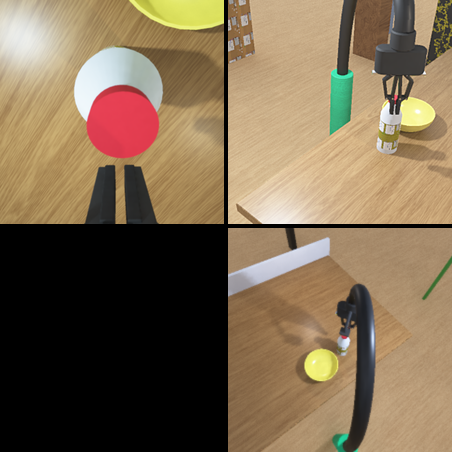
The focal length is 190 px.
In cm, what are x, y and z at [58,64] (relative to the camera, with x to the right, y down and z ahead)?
(-6.6, -5.9, 24.2)

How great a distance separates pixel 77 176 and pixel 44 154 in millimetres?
61

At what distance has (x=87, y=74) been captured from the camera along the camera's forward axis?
0.374ft

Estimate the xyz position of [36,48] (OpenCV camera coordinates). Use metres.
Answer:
(-0.092, -0.077, 0.236)

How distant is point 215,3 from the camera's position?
0.201 meters

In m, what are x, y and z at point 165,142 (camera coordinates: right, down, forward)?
(0.078, 0.044, 0.279)

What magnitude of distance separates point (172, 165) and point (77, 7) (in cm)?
25.0

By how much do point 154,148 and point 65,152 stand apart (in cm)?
13.1

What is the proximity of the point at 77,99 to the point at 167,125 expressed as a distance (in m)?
0.178

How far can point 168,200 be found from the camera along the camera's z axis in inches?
12.40

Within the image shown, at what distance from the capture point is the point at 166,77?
0.812 feet

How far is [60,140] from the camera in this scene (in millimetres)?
278

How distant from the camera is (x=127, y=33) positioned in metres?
0.230

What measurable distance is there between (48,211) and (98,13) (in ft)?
1.015

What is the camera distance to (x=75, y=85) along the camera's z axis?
4.99 inches

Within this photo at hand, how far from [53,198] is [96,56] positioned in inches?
10.77

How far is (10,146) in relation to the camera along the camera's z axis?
0.922ft

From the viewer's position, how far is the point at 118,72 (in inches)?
3.99
